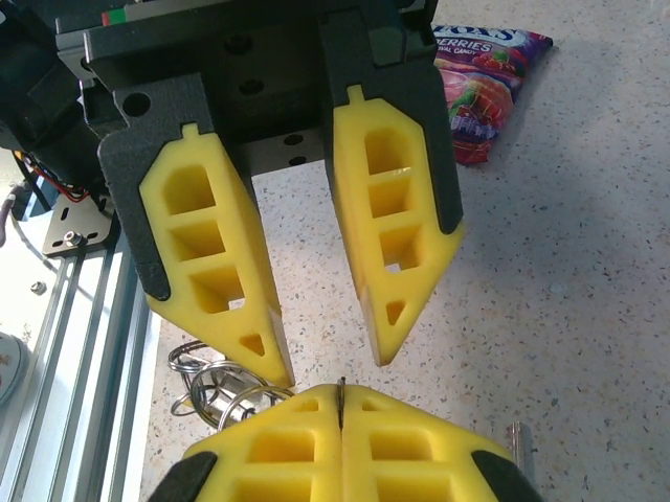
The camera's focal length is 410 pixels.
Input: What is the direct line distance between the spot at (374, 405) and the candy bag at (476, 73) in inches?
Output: 12.9
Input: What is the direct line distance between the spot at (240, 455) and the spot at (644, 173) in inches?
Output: 13.4
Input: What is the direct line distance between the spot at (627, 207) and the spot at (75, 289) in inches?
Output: 17.0
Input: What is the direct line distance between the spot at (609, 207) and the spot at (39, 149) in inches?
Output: 17.4
